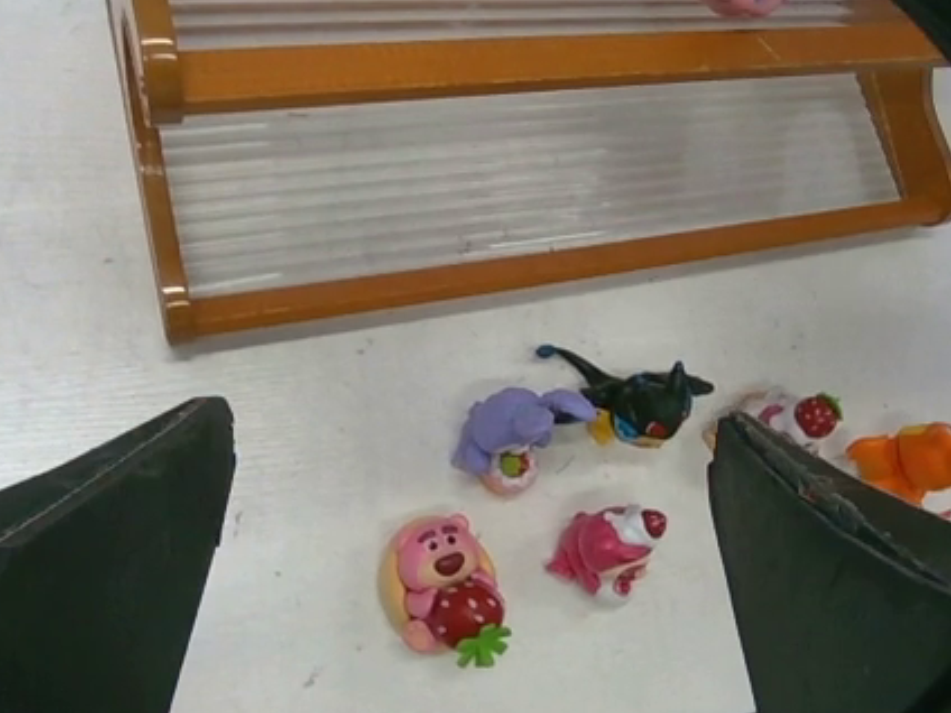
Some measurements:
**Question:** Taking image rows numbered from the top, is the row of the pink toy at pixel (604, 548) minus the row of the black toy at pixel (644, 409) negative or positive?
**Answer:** Positive

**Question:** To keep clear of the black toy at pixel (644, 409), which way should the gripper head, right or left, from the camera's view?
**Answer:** Left

